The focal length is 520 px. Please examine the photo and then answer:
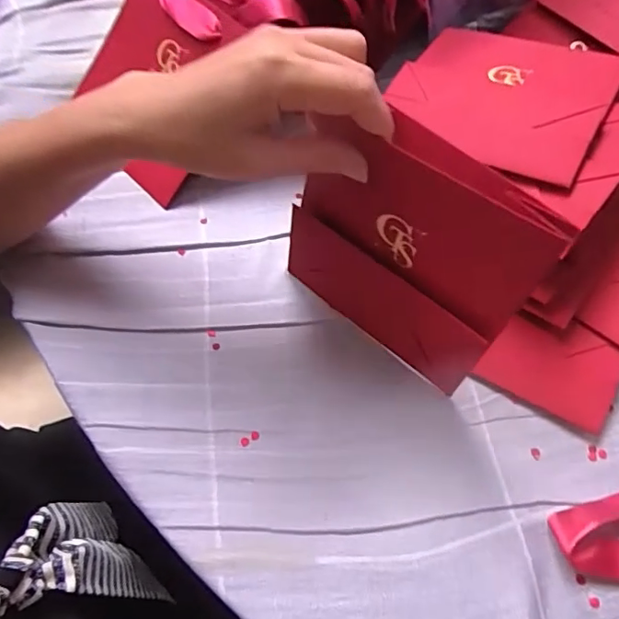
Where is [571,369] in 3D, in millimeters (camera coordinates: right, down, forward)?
(166, 38, 330)

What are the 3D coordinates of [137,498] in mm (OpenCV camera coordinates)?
(-99, 109, 297)

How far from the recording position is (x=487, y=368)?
1.095 ft

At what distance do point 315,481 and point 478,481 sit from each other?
0.317 ft

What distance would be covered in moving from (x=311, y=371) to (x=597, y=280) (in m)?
0.194

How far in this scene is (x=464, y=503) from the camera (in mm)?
300

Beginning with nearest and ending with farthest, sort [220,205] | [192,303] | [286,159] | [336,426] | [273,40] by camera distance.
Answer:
[273,40]
[286,159]
[336,426]
[192,303]
[220,205]

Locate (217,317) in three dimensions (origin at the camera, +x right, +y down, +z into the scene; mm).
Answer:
(-62, 6, 350)

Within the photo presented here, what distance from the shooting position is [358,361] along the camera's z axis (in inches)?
13.39

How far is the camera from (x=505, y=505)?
0.982 ft

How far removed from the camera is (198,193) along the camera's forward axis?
0.402 metres

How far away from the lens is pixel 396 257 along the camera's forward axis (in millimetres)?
286

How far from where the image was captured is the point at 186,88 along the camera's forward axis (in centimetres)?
23.6

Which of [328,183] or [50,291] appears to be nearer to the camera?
[328,183]

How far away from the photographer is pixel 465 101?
358mm

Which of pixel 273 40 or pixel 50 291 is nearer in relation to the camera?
pixel 273 40

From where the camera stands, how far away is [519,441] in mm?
319

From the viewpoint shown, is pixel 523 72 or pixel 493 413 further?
pixel 523 72

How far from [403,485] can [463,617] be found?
2.80 inches

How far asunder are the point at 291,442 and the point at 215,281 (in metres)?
0.124

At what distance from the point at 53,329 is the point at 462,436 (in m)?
0.272

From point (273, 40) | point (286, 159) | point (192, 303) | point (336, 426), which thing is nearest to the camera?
point (273, 40)

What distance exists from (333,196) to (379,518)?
18.3 cm
